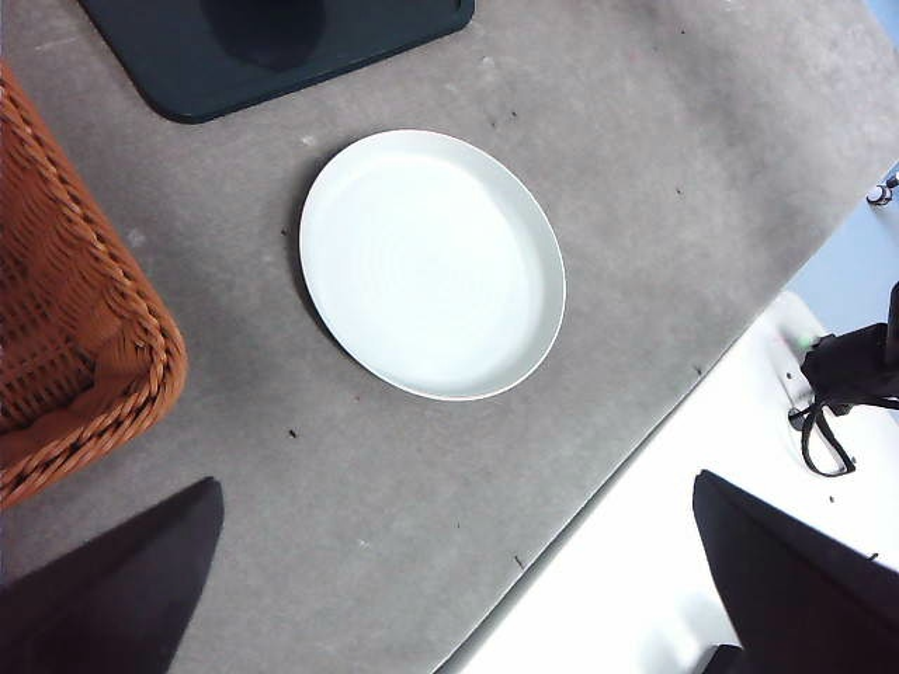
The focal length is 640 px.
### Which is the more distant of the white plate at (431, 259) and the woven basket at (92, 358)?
the white plate

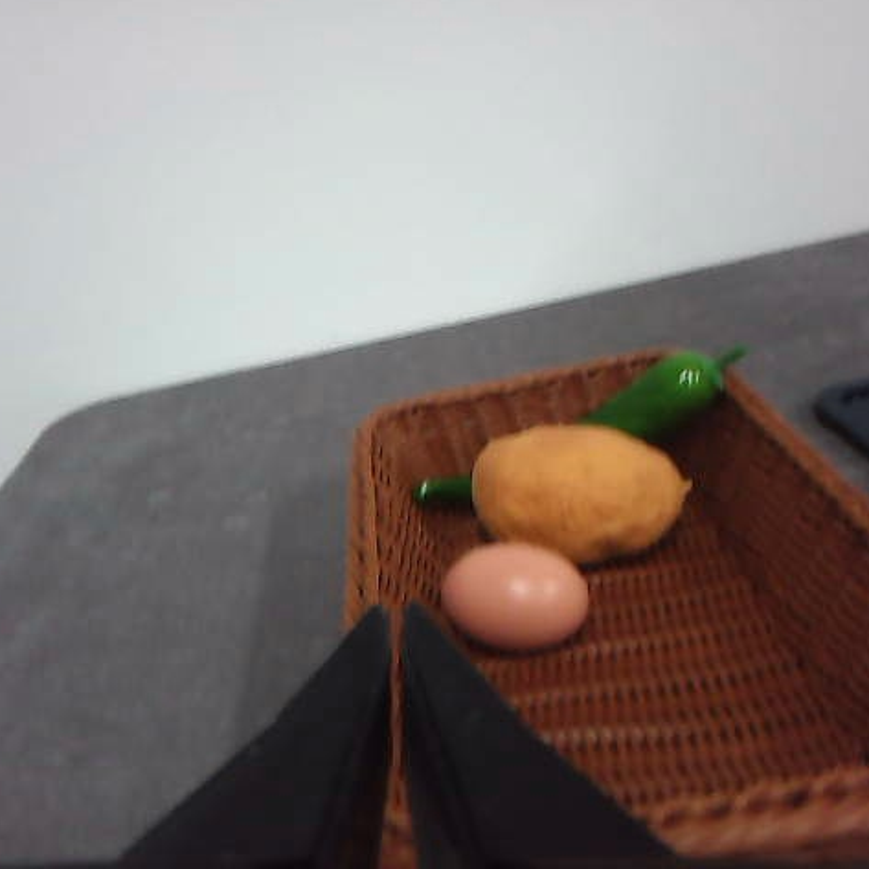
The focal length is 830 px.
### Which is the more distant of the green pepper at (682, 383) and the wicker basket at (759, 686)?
the green pepper

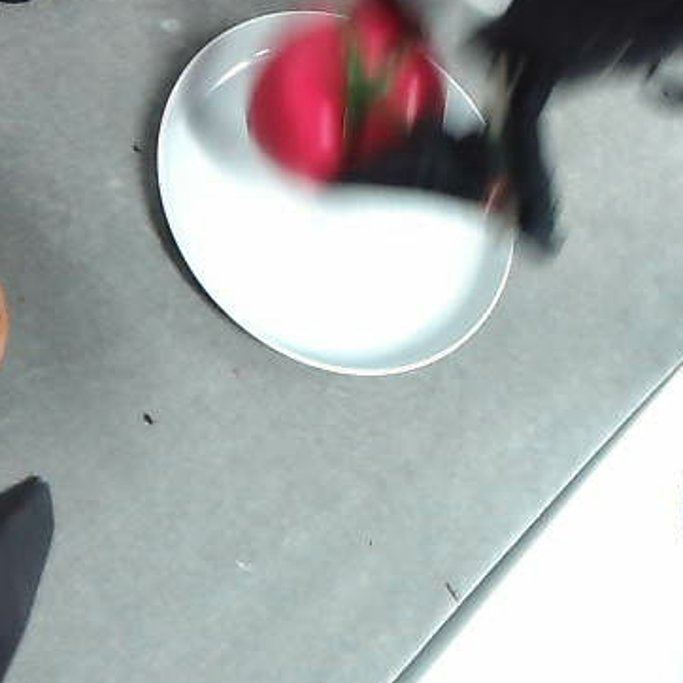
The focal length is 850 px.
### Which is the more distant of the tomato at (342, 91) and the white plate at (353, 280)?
the white plate

